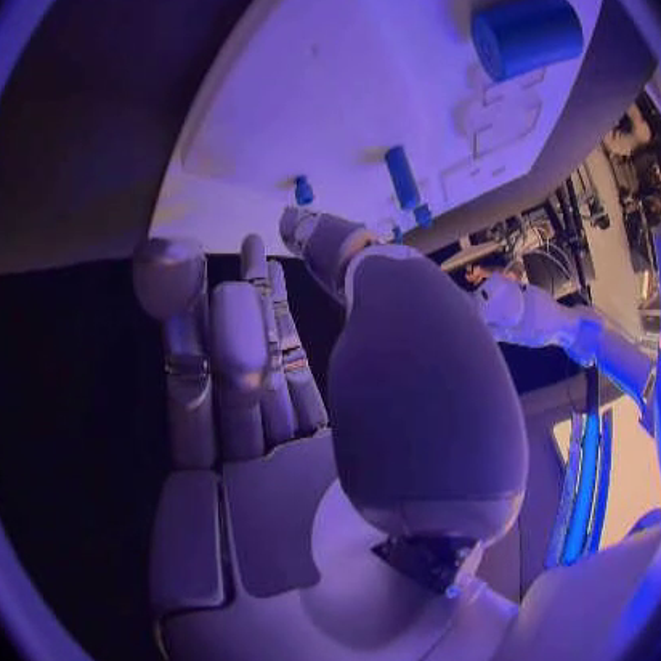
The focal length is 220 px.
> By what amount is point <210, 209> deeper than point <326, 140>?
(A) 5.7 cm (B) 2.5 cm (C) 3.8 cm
(B) 2.5 cm
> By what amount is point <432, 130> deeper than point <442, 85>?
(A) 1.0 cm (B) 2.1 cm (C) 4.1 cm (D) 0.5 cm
(C) 4.1 cm
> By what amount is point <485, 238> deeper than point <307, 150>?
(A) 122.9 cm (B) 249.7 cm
(A) 122.9 cm
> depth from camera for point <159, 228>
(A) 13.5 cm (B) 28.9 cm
(A) 13.5 cm
